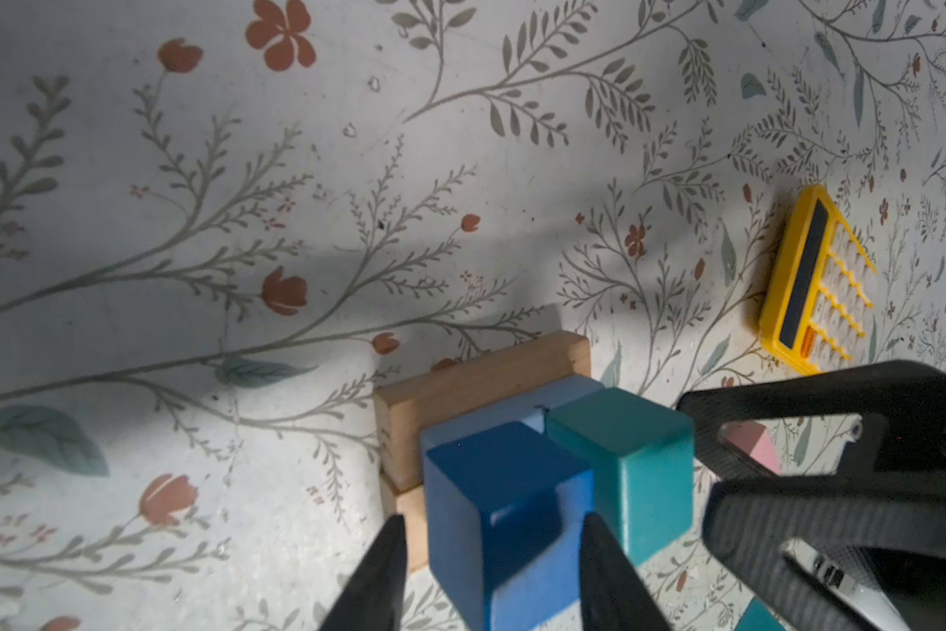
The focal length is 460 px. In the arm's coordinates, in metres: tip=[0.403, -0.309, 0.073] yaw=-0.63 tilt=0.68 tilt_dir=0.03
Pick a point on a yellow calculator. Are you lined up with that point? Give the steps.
Yellow calculator: at (814, 323)
Going straight down, the gripper lands at: (488, 545)
Error right in the image ≈ 0.237 m
Error up in the image ≈ 0.018 m
Image right, in the arm's axes = (cos(yaw), sin(yaw)) = (cos(-0.63), sin(-0.63)) = (0.808, -0.589)
Image up, in the arm's axes = (-sin(yaw), cos(yaw)) = (0.589, 0.808)
Move = error right × image right + error up × image up = 0.237 × (0.808, -0.589) + 0.018 × (0.589, 0.808) = (0.202, -0.125) m
Goal = tip + move = (0.403, -0.309) + (0.202, -0.125) = (0.605, -0.434) m
Length of the move = √(0.202² + (-0.125)²) = 0.238 m
Lined up (within 0.02 m)? 0.238 ≥ 0.02, so no
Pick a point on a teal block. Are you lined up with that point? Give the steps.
Teal block: at (624, 434)
Going straight down, the gripper lands at: (488, 545)
Error right in the image ≈ 0.044 m
Error up in the image ≈ 0.012 m
Image right, in the arm's axes = (cos(yaw), sin(yaw)) = (cos(-0.63), sin(-0.63)) = (0.808, -0.589)
Image up, in the arm's axes = (-sin(yaw), cos(yaw)) = (0.589, 0.808)
Move = error right × image right + error up × image up = 0.044 × (0.808, -0.589) + 0.012 × (0.589, 0.808) = (0.043, -0.016) m
Goal = tip + move = (0.403, -0.309) + (0.043, -0.016) = (0.446, -0.325) m
Length of the move = √(0.043² + (-0.016)²) = 0.046 m
Lined up (within 0.02 m)? 0.046 ≥ 0.02, so no
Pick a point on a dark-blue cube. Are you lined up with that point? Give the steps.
Dark-blue cube: at (507, 488)
Going straight down, the gripper lands at: (488, 545)
Error right in the image ≈ 0.006 m
Error up in the image ≈ 0.009 m
Image right, in the arm's axes = (cos(yaw), sin(yaw)) = (cos(-0.63), sin(-0.63)) = (0.808, -0.589)
Image up, in the arm's axes = (-sin(yaw), cos(yaw)) = (0.589, 0.808)
Move = error right × image right + error up × image up = 0.006 × (0.808, -0.589) + 0.009 × (0.589, 0.808) = (0.010, 0.004) m
Goal = tip + move = (0.403, -0.309) + (0.010, 0.004) = (0.413, -0.305) m
Length of the move = √(0.010² + 0.004²) = 0.011 m
Lined up (within 0.02 m)? 0.011 < 0.02, so yes
